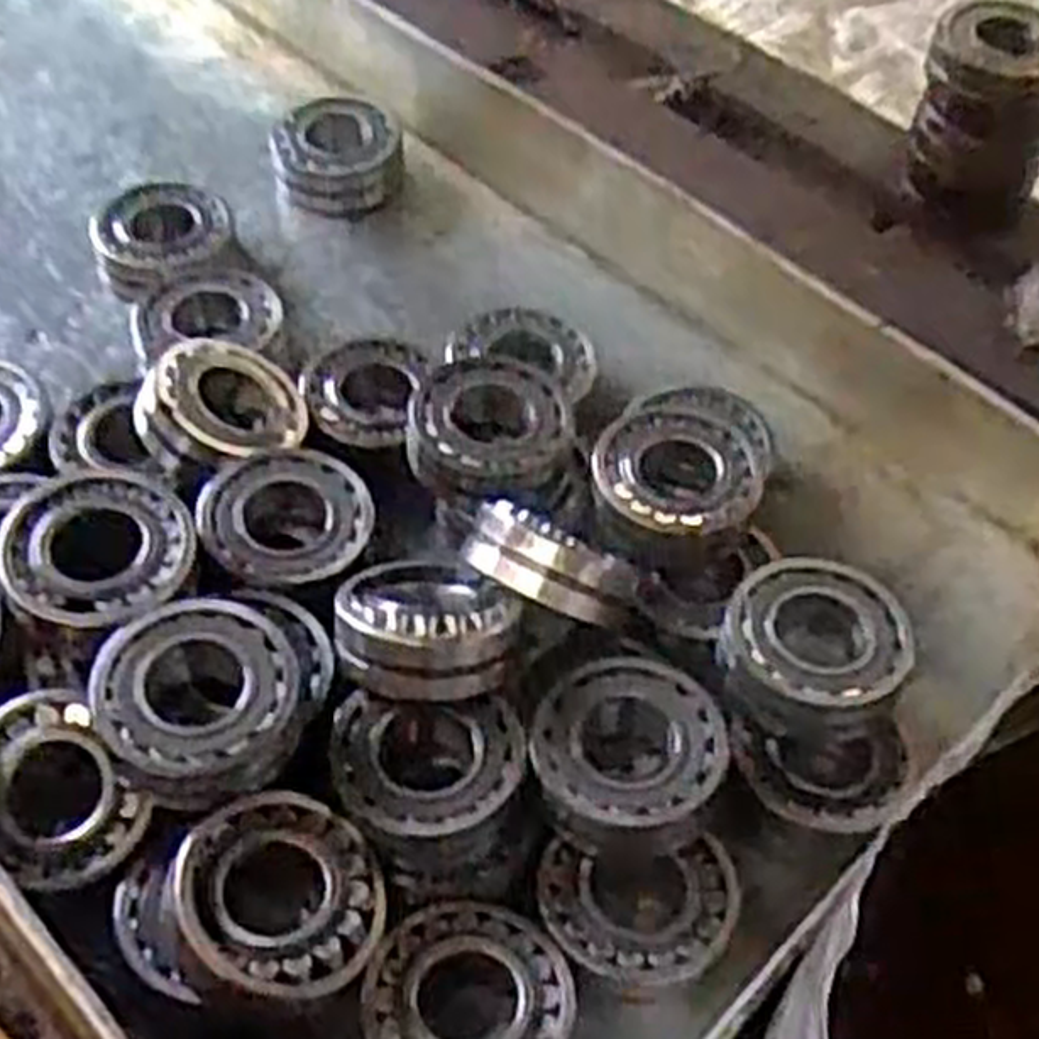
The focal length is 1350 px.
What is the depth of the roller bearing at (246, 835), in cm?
74.2
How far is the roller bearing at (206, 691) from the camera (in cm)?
79.1
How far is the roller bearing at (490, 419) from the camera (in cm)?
98.7
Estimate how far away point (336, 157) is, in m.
1.205
